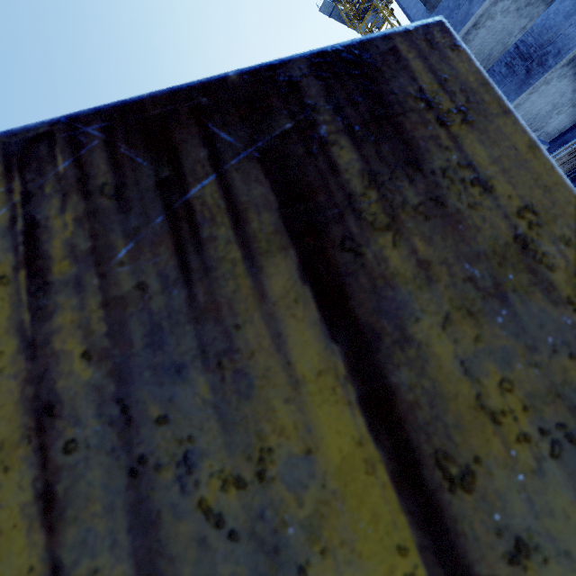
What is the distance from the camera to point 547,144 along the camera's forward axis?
1570cm

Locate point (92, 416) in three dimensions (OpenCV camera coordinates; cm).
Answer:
(-17, 11, 25)

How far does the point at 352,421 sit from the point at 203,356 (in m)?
0.15

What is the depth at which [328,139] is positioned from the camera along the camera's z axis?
343mm

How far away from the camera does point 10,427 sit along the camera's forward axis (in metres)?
0.25

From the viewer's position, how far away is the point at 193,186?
1.07 feet

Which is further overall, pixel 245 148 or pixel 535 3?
pixel 535 3

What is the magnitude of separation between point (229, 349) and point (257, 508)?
0.43 feet

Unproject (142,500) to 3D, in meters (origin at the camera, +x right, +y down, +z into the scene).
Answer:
(-0.12, 0.17, 0.24)

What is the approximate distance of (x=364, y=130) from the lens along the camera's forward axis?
35 centimetres

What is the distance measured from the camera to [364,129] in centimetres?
35

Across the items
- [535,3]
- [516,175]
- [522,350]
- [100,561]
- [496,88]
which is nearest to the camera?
[100,561]

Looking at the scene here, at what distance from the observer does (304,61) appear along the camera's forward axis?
0.38 meters

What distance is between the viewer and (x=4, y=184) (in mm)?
327

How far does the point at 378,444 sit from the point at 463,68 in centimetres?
46

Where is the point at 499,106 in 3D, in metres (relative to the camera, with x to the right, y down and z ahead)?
(0.26, -0.22, 0.36)

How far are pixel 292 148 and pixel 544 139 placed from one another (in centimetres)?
2203

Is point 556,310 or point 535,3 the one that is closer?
point 556,310

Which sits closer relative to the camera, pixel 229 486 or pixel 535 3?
pixel 229 486

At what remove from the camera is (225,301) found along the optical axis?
29 cm

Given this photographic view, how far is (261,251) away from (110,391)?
192 millimetres

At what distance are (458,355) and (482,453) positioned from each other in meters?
0.08

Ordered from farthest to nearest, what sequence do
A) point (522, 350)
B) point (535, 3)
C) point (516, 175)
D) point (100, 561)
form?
point (535, 3) → point (516, 175) → point (522, 350) → point (100, 561)
